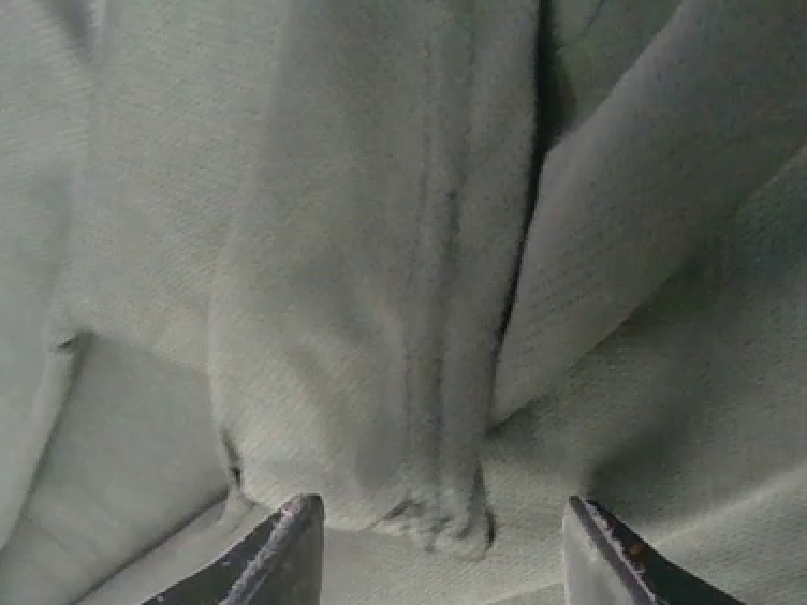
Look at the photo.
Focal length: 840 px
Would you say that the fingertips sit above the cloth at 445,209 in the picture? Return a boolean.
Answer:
false
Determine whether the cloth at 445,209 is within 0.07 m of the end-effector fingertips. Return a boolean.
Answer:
true
